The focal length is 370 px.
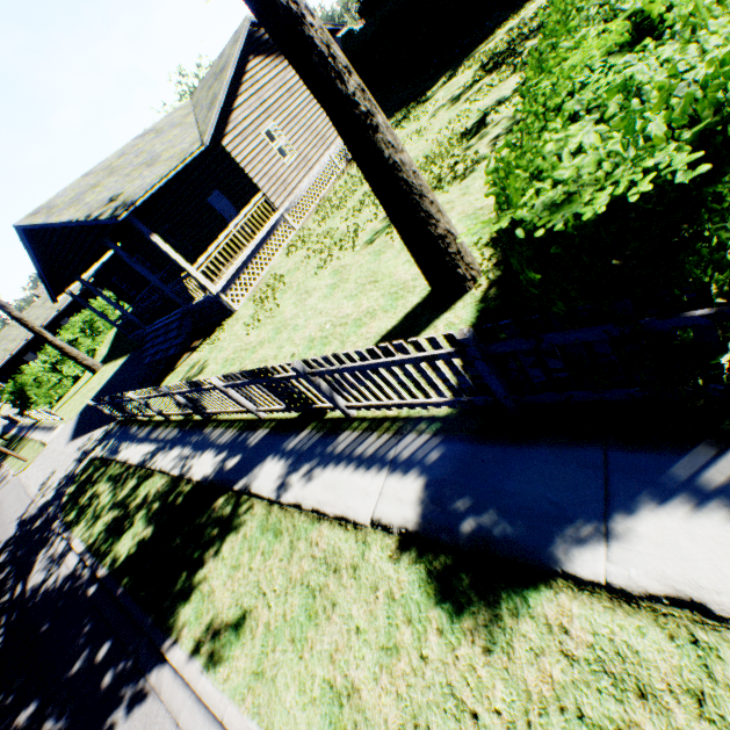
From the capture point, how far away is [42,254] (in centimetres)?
1550

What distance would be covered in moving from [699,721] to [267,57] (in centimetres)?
2166

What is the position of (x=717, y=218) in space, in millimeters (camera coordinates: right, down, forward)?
(2043, -846, 2143)

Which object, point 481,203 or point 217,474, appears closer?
point 217,474

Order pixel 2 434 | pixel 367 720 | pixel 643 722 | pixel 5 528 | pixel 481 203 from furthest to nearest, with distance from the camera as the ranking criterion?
pixel 2 434, pixel 5 528, pixel 481 203, pixel 367 720, pixel 643 722

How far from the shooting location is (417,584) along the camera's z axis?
337 cm

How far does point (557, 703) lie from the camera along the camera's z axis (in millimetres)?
2361

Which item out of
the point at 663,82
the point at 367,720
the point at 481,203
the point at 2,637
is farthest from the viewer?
the point at 2,637

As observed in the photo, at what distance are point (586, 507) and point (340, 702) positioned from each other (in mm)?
2612

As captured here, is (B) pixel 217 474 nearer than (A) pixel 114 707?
No

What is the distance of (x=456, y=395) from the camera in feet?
13.7

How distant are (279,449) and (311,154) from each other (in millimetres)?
15980

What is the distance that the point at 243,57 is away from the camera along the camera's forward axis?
49.8ft

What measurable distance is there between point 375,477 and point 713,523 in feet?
9.80

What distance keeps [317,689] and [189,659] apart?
6.93ft

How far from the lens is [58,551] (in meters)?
9.60

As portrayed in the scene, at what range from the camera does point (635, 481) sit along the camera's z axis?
2.85 m

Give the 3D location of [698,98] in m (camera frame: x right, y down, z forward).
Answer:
(1.61, -1.29, 1.78)

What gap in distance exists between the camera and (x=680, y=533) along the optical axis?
8.24 feet

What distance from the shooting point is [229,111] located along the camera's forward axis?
47.4 feet

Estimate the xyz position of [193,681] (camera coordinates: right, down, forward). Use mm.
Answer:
(-1941, 3583, 4219)

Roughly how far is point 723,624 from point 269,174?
689 inches

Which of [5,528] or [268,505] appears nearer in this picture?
[268,505]
